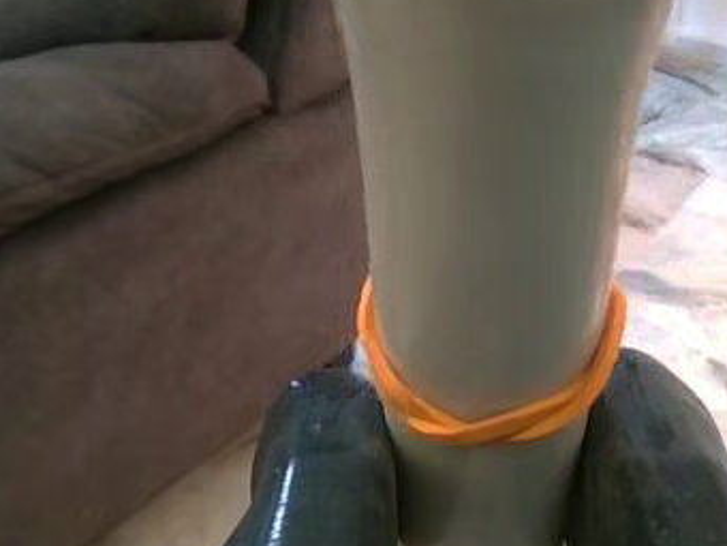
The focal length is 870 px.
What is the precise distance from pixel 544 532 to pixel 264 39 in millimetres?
851

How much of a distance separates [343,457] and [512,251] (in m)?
0.024

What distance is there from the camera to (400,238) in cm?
6.8

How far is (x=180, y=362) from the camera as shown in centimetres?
86.8

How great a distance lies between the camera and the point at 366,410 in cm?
8.3

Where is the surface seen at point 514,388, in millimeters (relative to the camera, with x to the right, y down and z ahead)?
(13, 10, 72)

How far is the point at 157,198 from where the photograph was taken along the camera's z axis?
0.808 meters

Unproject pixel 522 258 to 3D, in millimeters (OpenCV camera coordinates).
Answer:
(12, -1, 65)

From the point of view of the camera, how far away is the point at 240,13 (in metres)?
0.881

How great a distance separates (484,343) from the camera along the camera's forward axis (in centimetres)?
6.9

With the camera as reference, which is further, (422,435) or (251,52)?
(251,52)

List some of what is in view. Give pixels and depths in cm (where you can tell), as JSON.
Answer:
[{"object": "broom handle", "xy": [484, 174], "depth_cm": 6.5}, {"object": "orange rubber band", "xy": [465, 427]}]

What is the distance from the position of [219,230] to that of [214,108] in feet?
0.371

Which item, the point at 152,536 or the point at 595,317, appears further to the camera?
the point at 152,536

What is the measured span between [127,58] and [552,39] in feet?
2.643

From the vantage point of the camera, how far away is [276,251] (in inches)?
36.43

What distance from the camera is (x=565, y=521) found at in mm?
86
